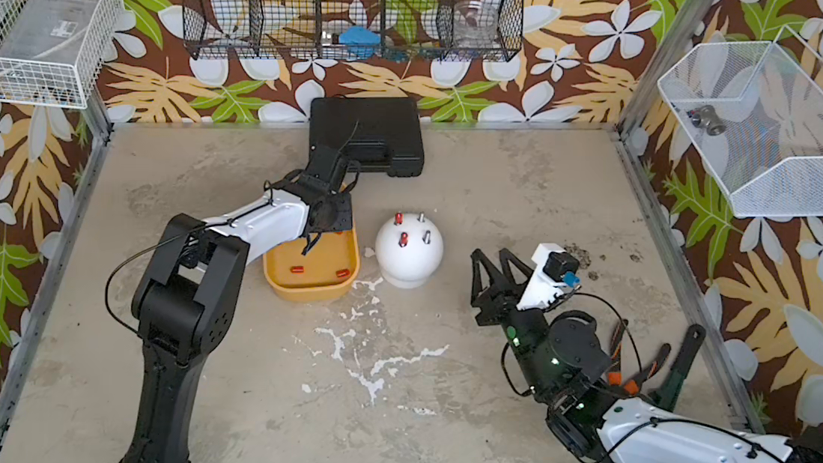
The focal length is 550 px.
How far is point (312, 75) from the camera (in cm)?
116.4
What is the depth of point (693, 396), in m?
0.865
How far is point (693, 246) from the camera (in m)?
1.052
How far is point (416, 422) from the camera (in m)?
0.841
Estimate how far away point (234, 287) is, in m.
0.576
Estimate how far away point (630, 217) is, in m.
1.083
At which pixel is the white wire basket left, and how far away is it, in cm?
(57, 46), 83.4 cm
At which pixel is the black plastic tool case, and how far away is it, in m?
(346, 132), 1.158 m
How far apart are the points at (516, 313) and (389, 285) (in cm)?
29.8
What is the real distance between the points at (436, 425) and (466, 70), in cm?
69.6
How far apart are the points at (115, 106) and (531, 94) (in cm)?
92.2
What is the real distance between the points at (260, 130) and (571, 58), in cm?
68.2
